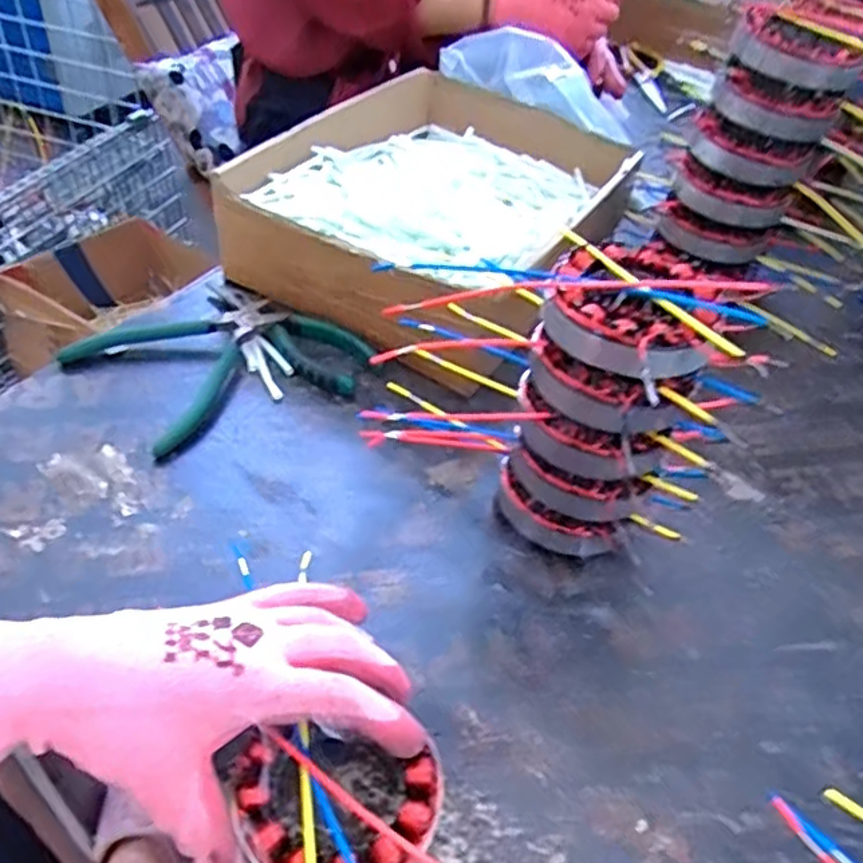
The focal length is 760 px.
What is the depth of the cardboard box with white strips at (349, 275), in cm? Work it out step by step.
Endpoints: (213, 208), (626, 208)
Physical size ≈ 35.8 cm
Apparent size = 626 - 213 = 413 px
Distance = focal length · physical size / apparent size = 760 · 35.8 / 413 = 65.9 cm
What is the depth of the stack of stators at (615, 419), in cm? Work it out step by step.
Endpoints: (636, 249), (585, 559)
Physical size ≈ 17.4 cm
Apparent size = √((636 - 585)² + (559 - 249)²) = 314 px
Distance = focal length · physical size / apparent size = 760 · 17.4 / 314 = 42.1 cm
